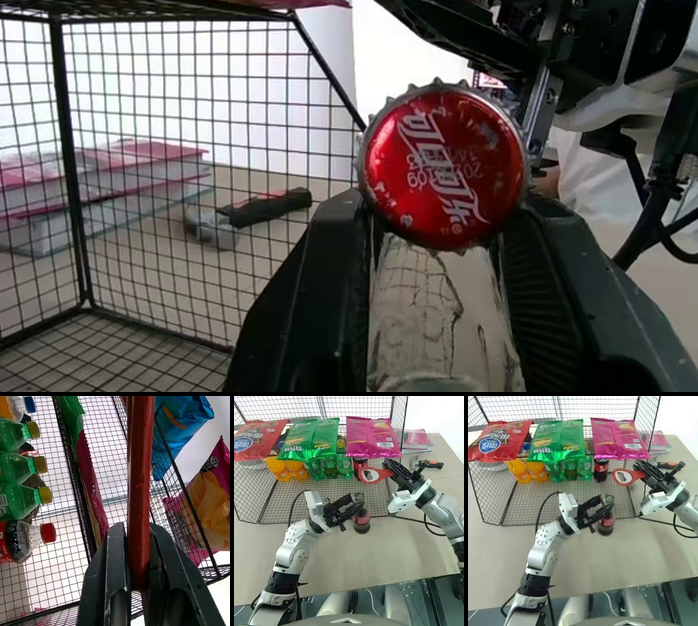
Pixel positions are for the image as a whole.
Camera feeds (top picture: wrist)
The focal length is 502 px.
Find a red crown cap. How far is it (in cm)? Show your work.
Location: (445, 164)
Opposite edges: (371, 122), (514, 211)
Apparent span = √((514 − 371)² + (211 − 122)²) = 168 px
True span ≈ 2.6 cm
Depth = focal length × true span / apparent span = 502 × 2.6 / 168 = 7.8 cm
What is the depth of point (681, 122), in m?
0.144
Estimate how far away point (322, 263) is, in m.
0.068
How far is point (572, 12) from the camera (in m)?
0.156
